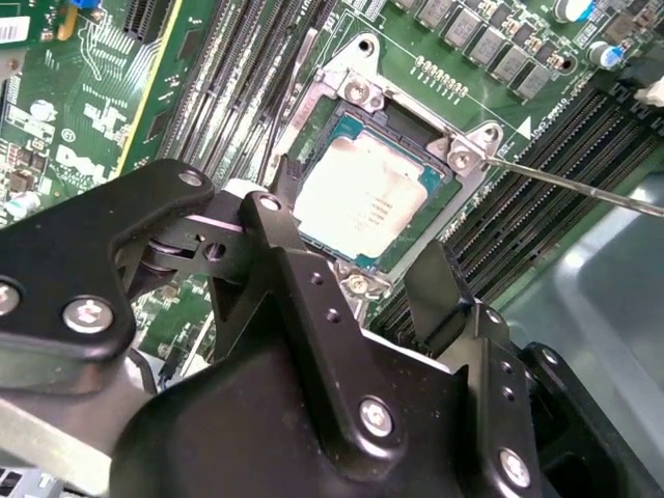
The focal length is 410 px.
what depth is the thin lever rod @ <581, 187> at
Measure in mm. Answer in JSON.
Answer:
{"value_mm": 110}
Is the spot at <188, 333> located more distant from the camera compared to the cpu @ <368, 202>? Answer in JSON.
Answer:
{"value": true}
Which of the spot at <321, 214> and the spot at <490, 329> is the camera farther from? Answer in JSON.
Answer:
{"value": "spot at <321, 214>"}
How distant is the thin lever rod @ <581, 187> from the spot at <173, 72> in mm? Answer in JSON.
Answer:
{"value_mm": 125}
